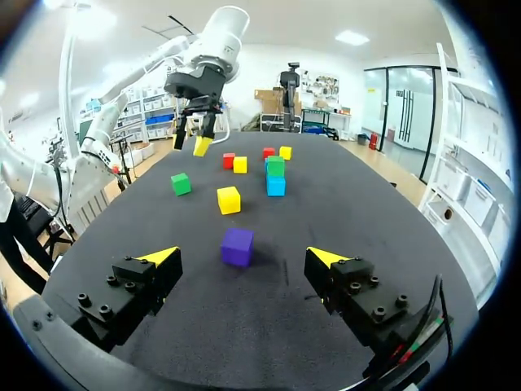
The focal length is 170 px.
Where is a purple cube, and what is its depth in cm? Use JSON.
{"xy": [236, 246], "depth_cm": 16.8}
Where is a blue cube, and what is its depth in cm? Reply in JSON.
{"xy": [275, 186], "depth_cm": 30.0}
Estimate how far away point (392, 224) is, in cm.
22.0
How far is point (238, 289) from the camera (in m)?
0.153
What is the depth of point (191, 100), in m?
0.308
